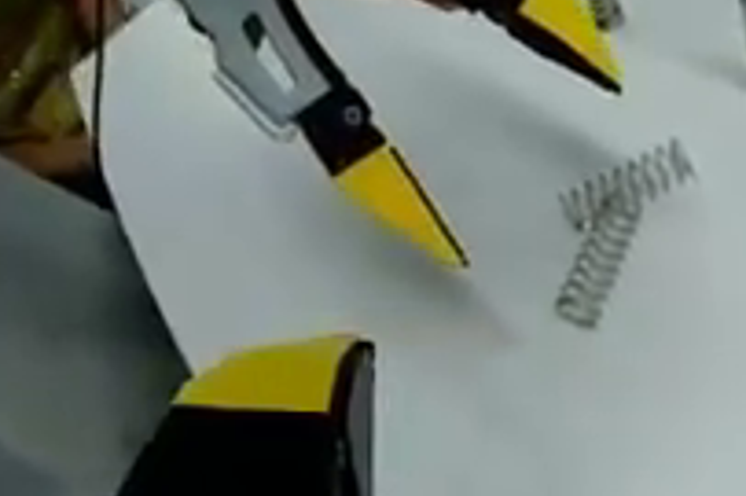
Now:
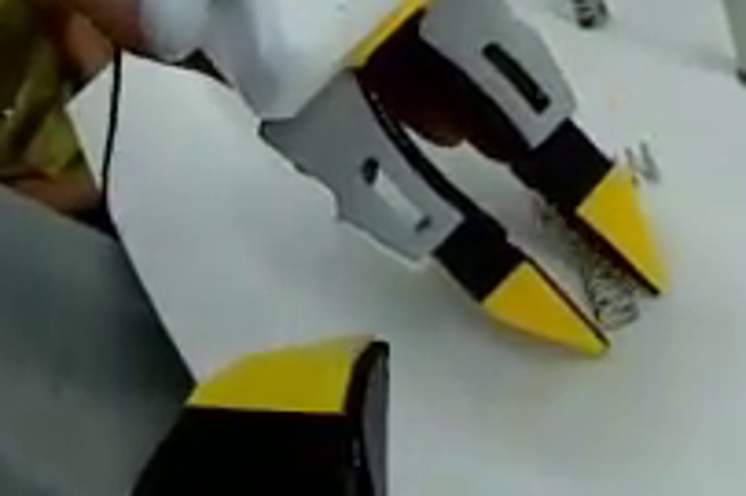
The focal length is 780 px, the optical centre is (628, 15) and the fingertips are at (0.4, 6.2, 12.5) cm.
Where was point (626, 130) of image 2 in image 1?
[639, 133]
